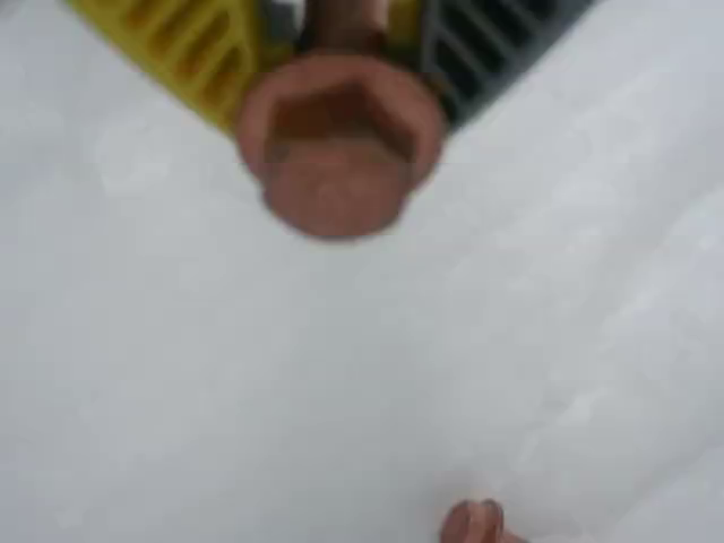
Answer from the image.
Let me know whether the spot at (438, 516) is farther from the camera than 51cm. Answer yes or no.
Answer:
No
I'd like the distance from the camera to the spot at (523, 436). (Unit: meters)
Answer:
Approx. 0.264m
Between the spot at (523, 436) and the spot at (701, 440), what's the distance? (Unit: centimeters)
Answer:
Approx. 8.2cm
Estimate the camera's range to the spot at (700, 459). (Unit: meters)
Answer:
Approx. 0.246m
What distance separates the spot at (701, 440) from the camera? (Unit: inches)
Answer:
Approx. 9.7in
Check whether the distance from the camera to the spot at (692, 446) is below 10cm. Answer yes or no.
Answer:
No
